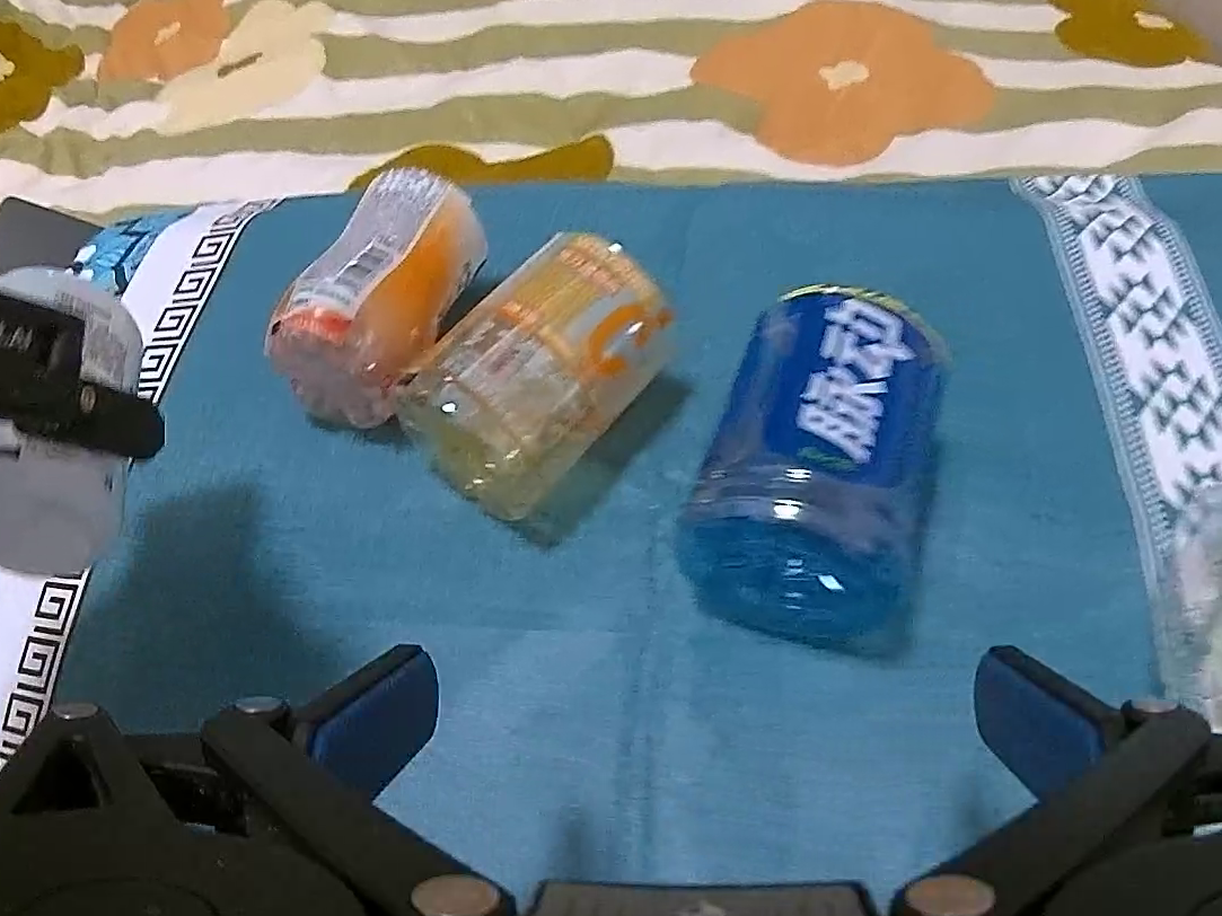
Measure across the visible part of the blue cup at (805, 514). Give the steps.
Actual size ~ 10.5 cm
Edges: (783, 640), (846, 287)
Apparent size = sqrt((846 - 783)**2 + (640 - 287)**2) = 359 px
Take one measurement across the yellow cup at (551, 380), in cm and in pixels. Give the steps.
Actual size ~ 5.7 cm
Edges: (471, 310), (607, 429)
Apparent size = sqrt((607 - 471)**2 + (429 - 310)**2) = 181 px
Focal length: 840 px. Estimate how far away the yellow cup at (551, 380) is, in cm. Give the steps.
Distance from the camera = focal length * actual size / apparent size = 840 * 5.7 / 181 = 26.5 cm
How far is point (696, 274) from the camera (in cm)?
33.7
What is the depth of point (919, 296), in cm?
32.6
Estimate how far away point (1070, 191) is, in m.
0.38
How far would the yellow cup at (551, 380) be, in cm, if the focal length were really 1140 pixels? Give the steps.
Distance from the camera = focal length * actual size / apparent size = 1140 * 5.7 / 181 = 35.9 cm
